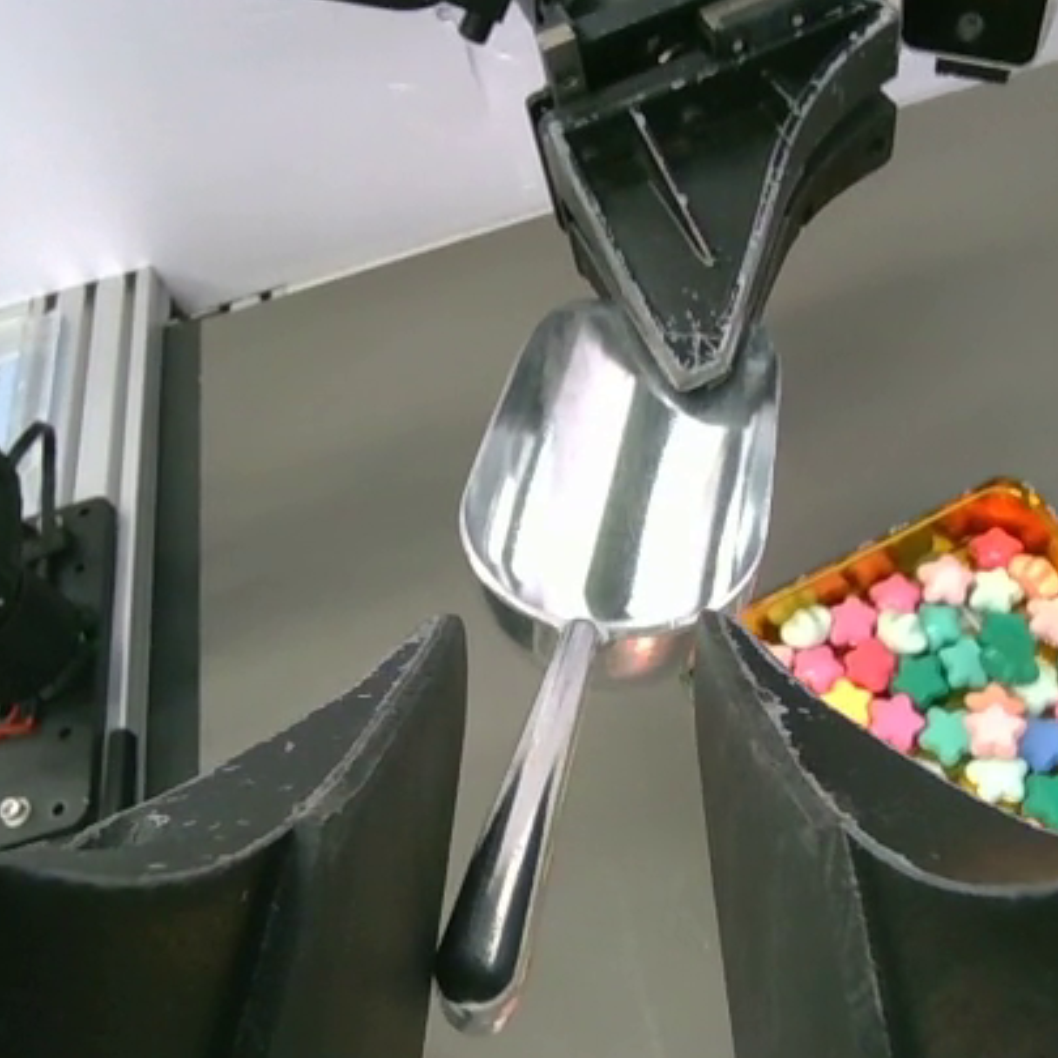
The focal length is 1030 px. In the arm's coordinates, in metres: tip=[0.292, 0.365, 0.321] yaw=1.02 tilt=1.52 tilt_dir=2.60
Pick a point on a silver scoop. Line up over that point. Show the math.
Silver scoop: pixel (615, 502)
Where the gripper would land: (594, 679)
Offset right in the image ~ 0.000 m
Offset up in the image ~ 0.053 m
Image right, in the arm's axes = (cos(yaw), sin(yaw)) = (cos(1.02), sin(1.02)) = (0.523, 0.852)
Image up, in the arm's axes = (-sin(yaw), cos(yaw)) = (-0.852, 0.523)
Move = offset right * image right + offset up * image up = 0.000 * (0.523, 0.852) + 0.053 * (-0.852, 0.523) = (-0.045, 0.028) m
Goal = tip + move = (0.292, 0.365) + (-0.045, 0.028) = (0.247, 0.393) m
Distance to move = sqrt((-0.045)**2 + 0.028**2) = 0.053 m
Lined up already (within 0.02 m)? 0.053 >= 0.02, so no
